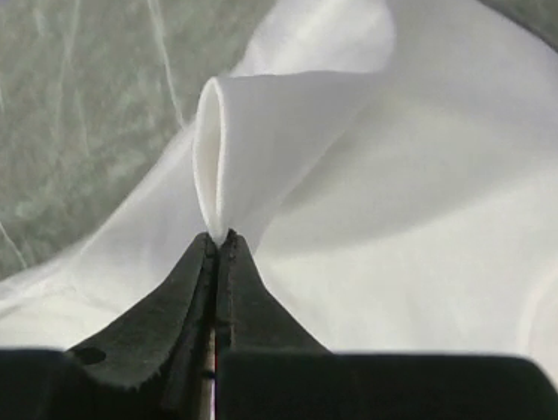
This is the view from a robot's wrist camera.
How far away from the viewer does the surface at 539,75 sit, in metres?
roughly 0.250 metres
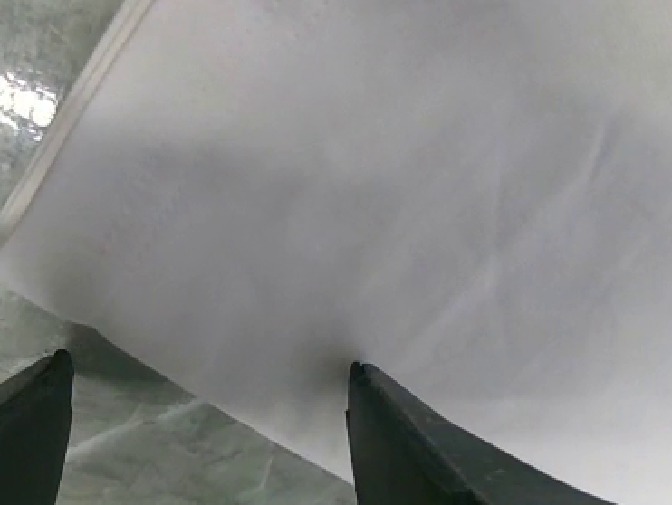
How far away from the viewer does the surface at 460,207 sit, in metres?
roughly 0.139 metres
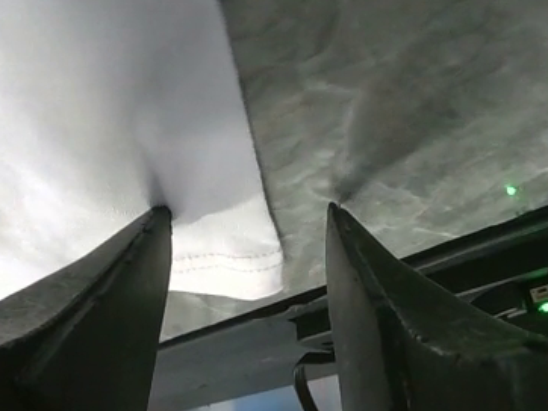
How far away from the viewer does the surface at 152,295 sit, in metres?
roughly 0.123 metres
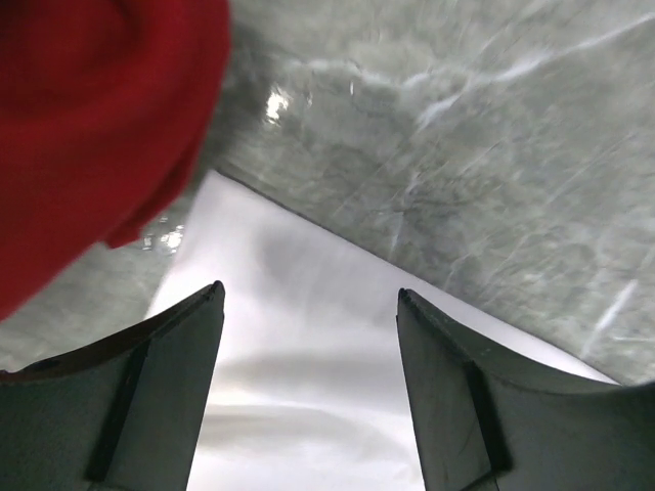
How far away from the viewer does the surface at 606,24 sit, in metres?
roughly 0.171 metres
